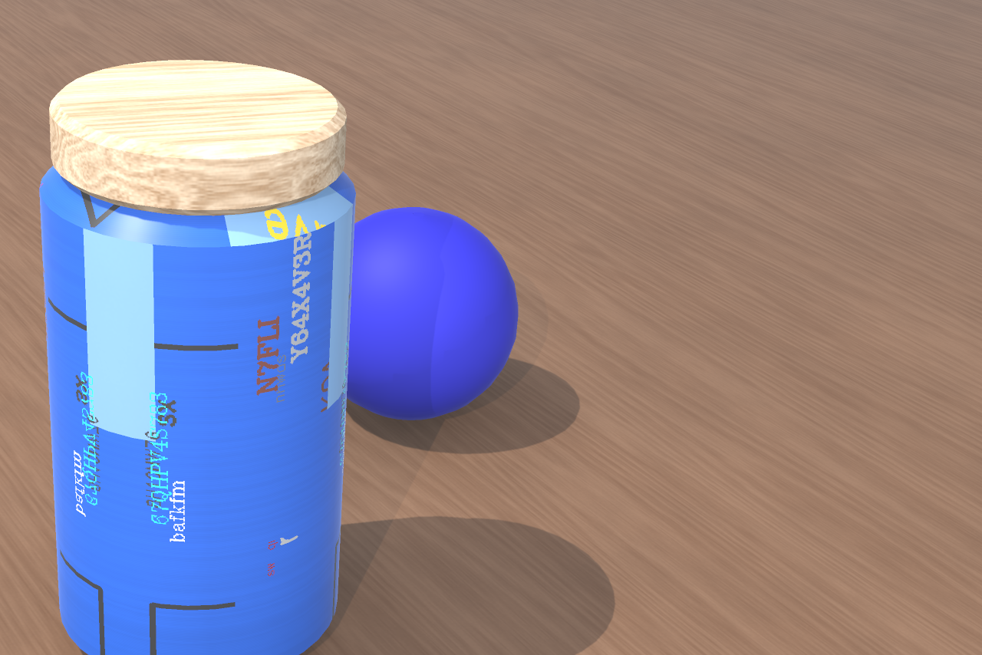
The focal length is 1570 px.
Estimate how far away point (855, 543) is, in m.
0.455
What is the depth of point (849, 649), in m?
0.409
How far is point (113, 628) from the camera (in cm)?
36.3
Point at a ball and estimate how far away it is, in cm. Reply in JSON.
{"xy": [426, 314], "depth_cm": 46.0}
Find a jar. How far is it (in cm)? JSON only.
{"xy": [197, 356], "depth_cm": 32.9}
